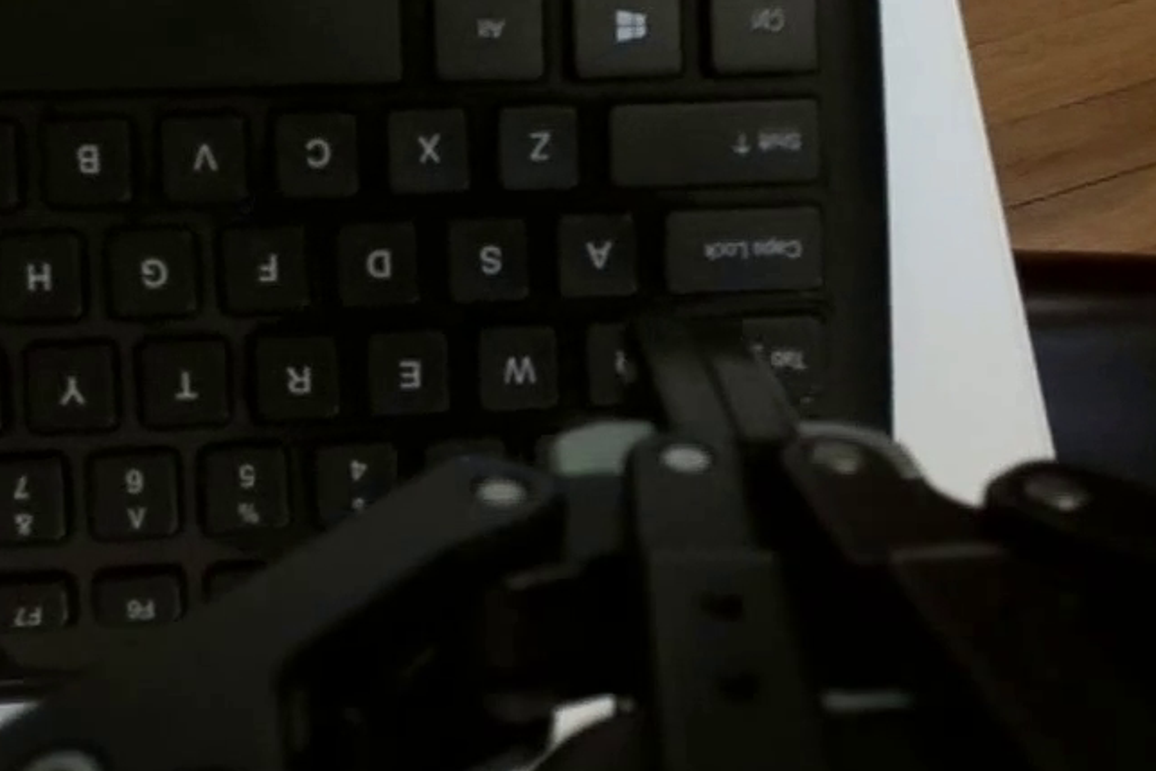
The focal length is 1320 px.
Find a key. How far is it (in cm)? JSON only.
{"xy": [725, 142], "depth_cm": 22.7}
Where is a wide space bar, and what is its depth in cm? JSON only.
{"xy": [175, 35], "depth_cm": 22.0}
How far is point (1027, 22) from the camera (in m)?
0.98
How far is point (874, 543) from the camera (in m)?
0.11
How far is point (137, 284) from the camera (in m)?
0.22
